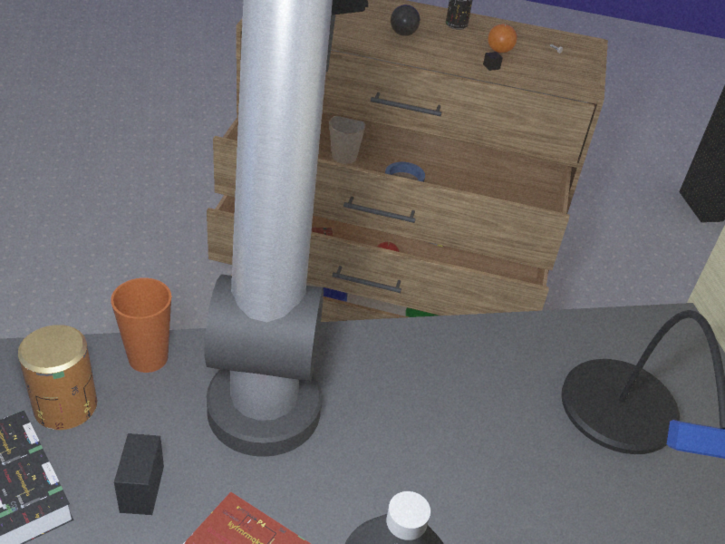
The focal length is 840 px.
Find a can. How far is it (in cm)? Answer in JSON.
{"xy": [58, 376], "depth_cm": 93.2}
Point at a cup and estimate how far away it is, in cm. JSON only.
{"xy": [144, 330], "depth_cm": 101.1}
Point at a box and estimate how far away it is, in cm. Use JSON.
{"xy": [139, 474], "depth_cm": 89.2}
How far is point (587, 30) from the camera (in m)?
3.906
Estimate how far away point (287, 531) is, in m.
0.908
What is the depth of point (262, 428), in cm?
98.2
